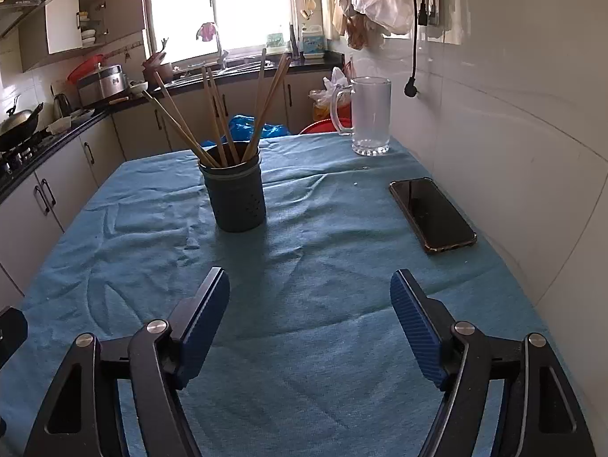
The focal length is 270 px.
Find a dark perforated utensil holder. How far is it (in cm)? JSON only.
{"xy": [234, 188], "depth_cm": 32.7}
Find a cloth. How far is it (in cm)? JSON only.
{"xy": [310, 377], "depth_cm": 19.8}
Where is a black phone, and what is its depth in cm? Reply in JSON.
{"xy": [438, 224], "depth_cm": 34.1}
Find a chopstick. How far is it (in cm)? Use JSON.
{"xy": [216, 130], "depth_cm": 35.0}
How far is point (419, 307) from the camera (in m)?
0.09
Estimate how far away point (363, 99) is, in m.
0.49
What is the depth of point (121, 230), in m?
0.38
